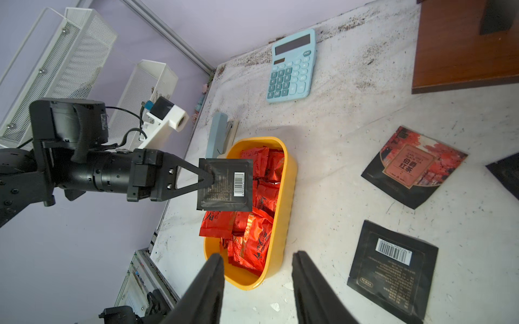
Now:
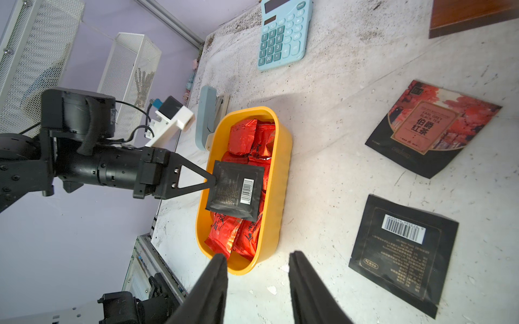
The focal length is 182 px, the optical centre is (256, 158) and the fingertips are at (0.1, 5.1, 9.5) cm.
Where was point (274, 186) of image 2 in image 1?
[281, 208]
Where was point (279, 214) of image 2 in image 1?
[284, 234]
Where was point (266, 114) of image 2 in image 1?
[275, 142]
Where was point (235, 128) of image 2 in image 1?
[247, 153]
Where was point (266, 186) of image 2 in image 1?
[275, 209]
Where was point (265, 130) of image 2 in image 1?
[274, 157]
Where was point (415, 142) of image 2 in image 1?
[402, 178]
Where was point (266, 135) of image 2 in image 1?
[274, 162]
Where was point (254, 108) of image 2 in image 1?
[265, 137]
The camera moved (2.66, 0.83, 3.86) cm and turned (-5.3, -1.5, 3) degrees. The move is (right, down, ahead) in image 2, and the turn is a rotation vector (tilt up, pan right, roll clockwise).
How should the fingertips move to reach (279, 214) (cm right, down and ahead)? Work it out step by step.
Match in image 1: (284, 234)
Lens distortion: small
Corrected for the turn = (284, 234) rotated by (5.3, 1.5, -3) degrees = (291, 214)
Disparity in x = 291 - 279 = 12 px
Pixels from centre = 291 - 256 = 35 px
Depth = (focal length * move right - pixels from centre * move ahead) / disparity = (182 * 2.66 - 35 * 3.86) / 12 = (484.12 - 135.1) / 12 = 349.02 / 12 = 29.1 cm
Right of the camera: about 3.7 cm
Down from the camera: about 8.4 cm
Offset = (right, down, depth) - fingertips = (3.7, 8.4, 29.1) - (0.1, 5.1, 9.5) = (3.6, 3.3, 19.6) cm
Would the fingertips close on that exact spot? no
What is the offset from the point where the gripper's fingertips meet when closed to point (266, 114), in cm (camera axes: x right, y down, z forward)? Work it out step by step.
Match in image 1: (275, 142)
Lens distortion: small
Corrected for the turn = (275, 142) rotated by (5.3, 1.5, -3) degrees = (279, 124)
Disparity in x = 279 - 266 = 13 px
Pixels from centre = 279 - 256 = 23 px
Depth = (focal length * move right - pixels from centre * move ahead) / disparity = (182 * 2.66 - 23 * 3.86) / 13 = (484.12 - 88.78) / 13 = 395.34 / 13 = 30.4 cm
Right of the camera: about 1.7 cm
Down from the camera: about -6.9 cm
Offset = (right, down, depth) - fingertips = (1.7, -6.9, 30.4) - (0.1, 5.1, 9.5) = (1.6, -12.0, 20.9) cm
Would the fingertips close on that exact spot? no
